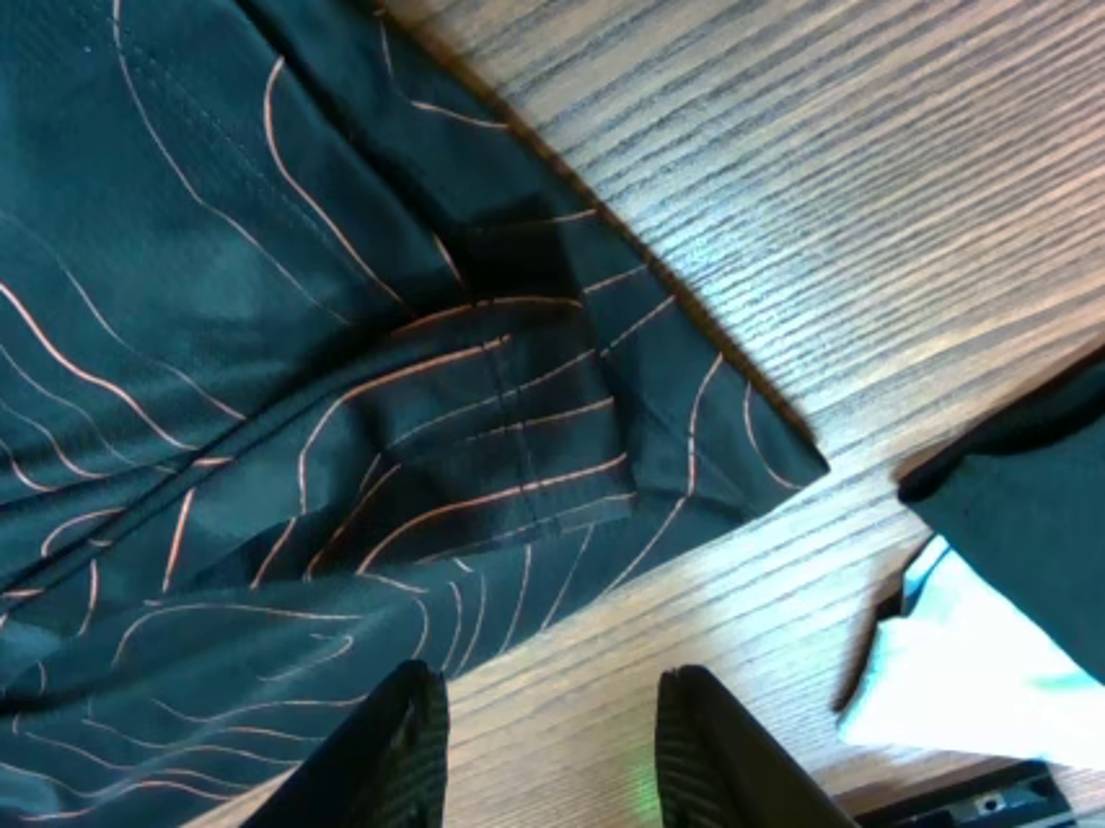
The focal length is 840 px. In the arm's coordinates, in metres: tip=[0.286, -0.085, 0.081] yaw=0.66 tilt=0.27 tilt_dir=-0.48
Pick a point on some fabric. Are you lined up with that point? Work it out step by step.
Fabric: pixel (236, 404)
Spot straight below the gripper: (505, 342)
Gap right in the picture ≈ -0.054 m
Gap up in the picture ≈ -0.018 m
Picture right, in the arm's axes = (cos(yaw), sin(yaw)) = (cos(0.66), sin(0.66)) = (0.790, 0.613)
Picture up, in the arm's axes = (-sin(yaw), cos(yaw)) = (-0.613, 0.790)
Move = gap right * picture right + gap up * picture up = -0.054 * (0.790, 0.613) + (-0.018) * (-0.613, 0.790) = (-0.032, -0.047) m
Target = tip + move = (0.286, -0.085) + (-0.032, -0.047) = (0.254, -0.132) m
Distance to move = sqrt((-0.032)^2 + (-0.047)^2) = 0.057 m
Lined up (within 0.02 m)? 0.057 >= 0.02, so no
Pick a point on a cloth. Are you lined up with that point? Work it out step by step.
Cloth: pixel (961, 653)
Spot straight below the gripper: (505, 342)
Gap right in the picture ≈ 0.127 m
Gap up in the picture ≈ -0.119 m
Picture right, in the arm's axes = (cos(yaw), sin(yaw)) = (cos(0.66), sin(0.66)) = (0.790, 0.613)
Picture up, in the arm's axes = (-sin(yaw), cos(yaw)) = (-0.613, 0.790)
Move = gap right * picture right + gap up * picture up = 0.127 * (0.790, 0.613) + (-0.119) * (-0.613, 0.790) = (0.173, -0.016) m
Target = tip + move = (0.286, -0.085) + (0.173, -0.016) = (0.459, -0.101) m
Distance to move = sqrt(0.173^2 + (-0.016)^2) = 0.174 m
Lined up (within 0.02 m)? 0.174 >= 0.02, so no
